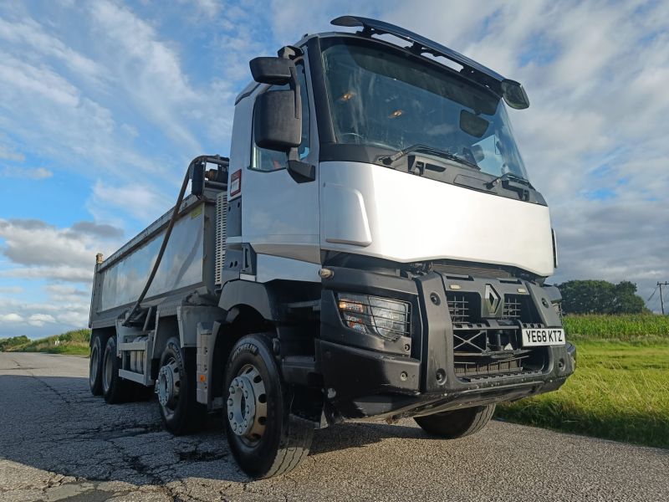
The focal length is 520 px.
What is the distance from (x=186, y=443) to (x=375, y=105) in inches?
132

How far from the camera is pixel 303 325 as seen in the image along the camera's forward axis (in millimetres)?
3371

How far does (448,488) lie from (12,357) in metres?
28.2

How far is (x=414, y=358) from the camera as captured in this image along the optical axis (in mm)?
2795

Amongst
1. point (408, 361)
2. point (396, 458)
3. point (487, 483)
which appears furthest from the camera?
point (396, 458)

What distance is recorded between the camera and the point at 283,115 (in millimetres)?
3189

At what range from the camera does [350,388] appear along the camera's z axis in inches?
111

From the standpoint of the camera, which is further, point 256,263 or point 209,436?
point 209,436

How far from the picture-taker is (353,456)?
4004 mm

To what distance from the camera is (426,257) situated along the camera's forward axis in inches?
122

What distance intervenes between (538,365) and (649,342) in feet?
88.4

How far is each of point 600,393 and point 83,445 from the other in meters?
5.43

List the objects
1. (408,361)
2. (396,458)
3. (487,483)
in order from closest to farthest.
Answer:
(408,361) → (487,483) → (396,458)

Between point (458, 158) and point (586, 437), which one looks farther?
point (586, 437)

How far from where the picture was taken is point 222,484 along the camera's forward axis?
3.39 m

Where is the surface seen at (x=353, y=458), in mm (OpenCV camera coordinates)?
(143, 1572, 3957)

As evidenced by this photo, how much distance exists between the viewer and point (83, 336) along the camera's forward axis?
49.1 m

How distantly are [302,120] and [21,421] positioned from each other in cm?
513

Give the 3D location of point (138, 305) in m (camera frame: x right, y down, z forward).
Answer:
(-2.68, 0.75, 7.11)

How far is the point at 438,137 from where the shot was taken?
12.2ft

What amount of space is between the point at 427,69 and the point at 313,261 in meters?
1.81

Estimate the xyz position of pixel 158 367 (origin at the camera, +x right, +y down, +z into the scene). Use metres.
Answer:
(-1.95, 1.29, 5.76)
